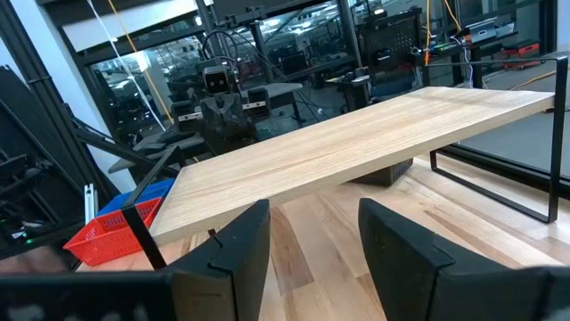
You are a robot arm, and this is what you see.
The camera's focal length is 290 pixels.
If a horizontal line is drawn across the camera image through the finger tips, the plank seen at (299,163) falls above it.
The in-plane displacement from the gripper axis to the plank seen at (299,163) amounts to 0.3 cm to the left and 5.2 cm down.
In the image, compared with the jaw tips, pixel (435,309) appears lower.
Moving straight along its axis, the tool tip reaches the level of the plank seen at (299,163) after 18.6 cm.
